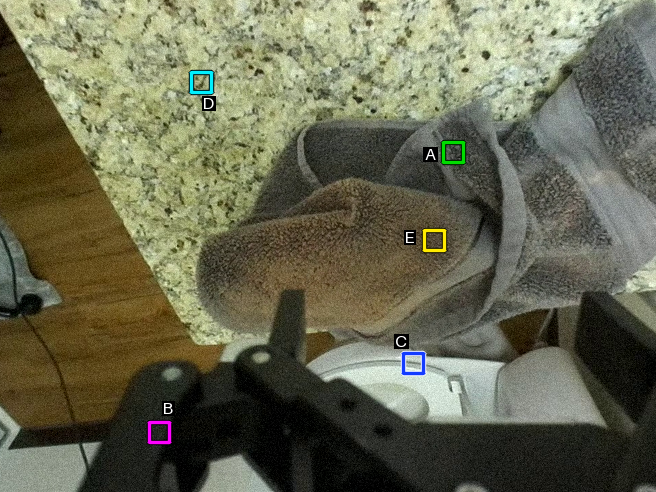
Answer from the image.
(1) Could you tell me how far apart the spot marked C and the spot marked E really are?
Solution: My estimate is 37.0in.
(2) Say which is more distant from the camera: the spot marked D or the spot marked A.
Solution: The spot marked D is the farther one.
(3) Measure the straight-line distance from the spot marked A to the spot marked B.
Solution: Best guess: 11.8in.
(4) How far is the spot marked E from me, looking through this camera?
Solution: It's roughly 13.7in from the lens.
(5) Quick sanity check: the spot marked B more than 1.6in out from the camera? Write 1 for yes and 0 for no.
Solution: 1
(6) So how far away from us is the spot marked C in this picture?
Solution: The camera is 48.3in from the spot marked C.
